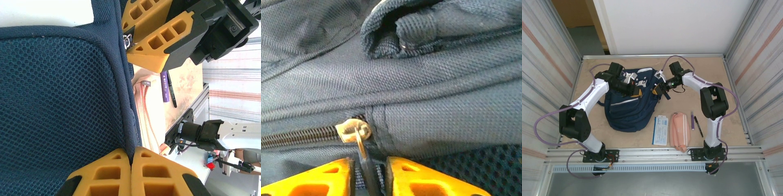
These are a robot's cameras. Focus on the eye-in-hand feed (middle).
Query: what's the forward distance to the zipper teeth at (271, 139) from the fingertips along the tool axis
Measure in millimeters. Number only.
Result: 16
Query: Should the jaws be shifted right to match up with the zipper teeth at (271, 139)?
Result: No.
